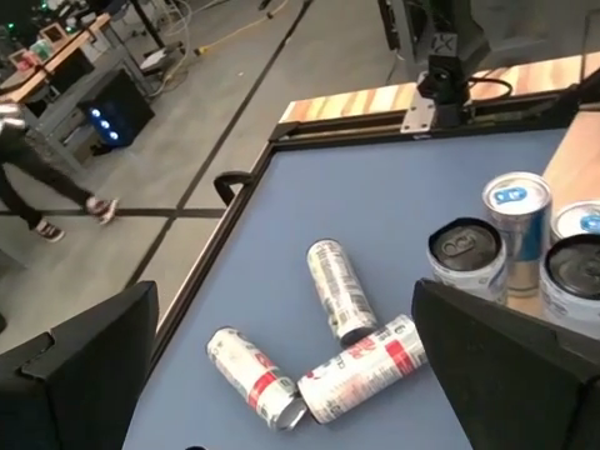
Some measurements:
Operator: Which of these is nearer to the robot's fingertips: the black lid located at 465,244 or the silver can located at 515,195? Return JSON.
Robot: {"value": "black lid"}
